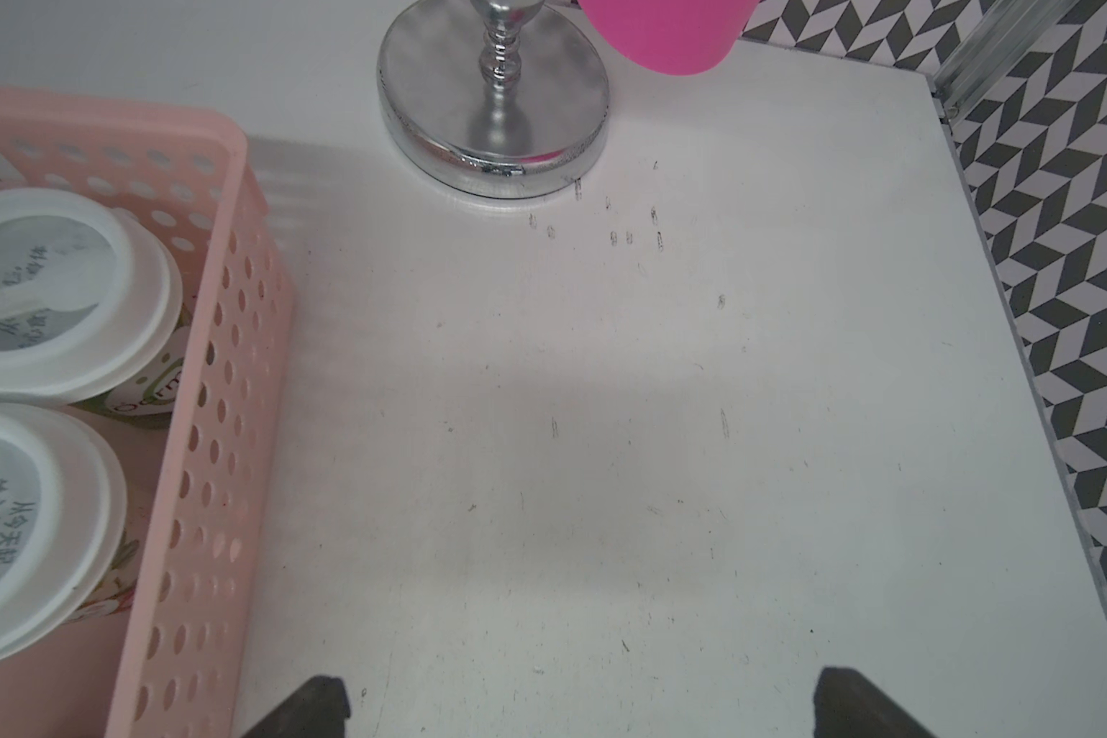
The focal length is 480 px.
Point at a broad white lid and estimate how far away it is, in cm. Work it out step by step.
Location: (14, 236)
Edges: (26, 401), (46, 189)
Size in pixels = √((46 − 26)² + (401 − 189)²) = 213 px
True size ≈ 7.0 cm
Depth = focal length × true size ÷ size in pixels = 480 × 7.0 ÷ 213 = 15.8 cm
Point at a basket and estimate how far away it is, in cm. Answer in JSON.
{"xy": [157, 161], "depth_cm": 18.7}
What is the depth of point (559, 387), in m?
0.270
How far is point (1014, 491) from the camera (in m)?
0.305
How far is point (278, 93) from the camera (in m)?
0.301
